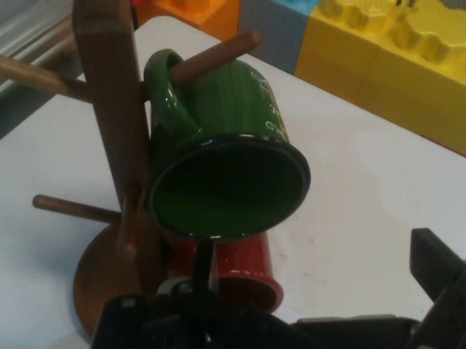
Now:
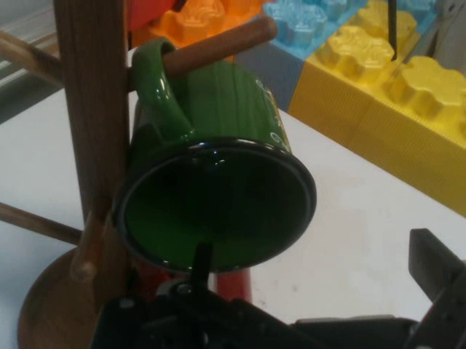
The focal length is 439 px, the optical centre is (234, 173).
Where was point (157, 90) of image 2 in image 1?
[166, 99]
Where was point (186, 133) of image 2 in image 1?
[195, 132]
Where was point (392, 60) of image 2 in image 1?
[396, 5]
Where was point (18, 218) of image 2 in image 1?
[64, 207]
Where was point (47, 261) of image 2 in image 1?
[89, 237]
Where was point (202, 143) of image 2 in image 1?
[210, 140]
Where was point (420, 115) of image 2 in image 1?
[427, 59]
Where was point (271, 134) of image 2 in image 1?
[267, 123]
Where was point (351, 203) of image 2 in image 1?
[359, 157]
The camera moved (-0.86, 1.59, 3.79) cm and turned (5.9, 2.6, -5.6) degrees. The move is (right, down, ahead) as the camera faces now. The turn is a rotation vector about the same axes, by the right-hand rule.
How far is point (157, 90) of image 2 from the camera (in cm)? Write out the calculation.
In image 1: (166, 99)
Lens distortion: small
With the camera's turn undone = (166, 99) rotated by (-5.9, -2.6, 5.6) degrees = (152, 137)
Disparity in y = 137 - 90 = 47 px
Pixels from centre = 137 - 173 = -36 px
Depth = (focal length × move down - pixels from centre × move ahead) / disparity = (439 × 1.59 - (-36) × 3.79) / 47 = (698.01 - (-136.44)) / 47 = 834.45 / 47 = 17.8 cm
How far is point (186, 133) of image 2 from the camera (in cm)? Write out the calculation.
In image 1: (195, 132)
Lens distortion: small
With the camera's turn undone = (195, 132) rotated by (-5.9, -2.6, 5.6) degrees = (177, 173)
Disparity in y = 173 - 133 = 40 px
Pixels from centre = 173 - 173 = 0 px
Depth = (focal length × move down - pixels from centre × move ahead) / disparity = (439 × 1.59 - 0 × 3.79) / 40 = (698.01 - 0) / 40 = 698.01 / 40 = 17.5 cm
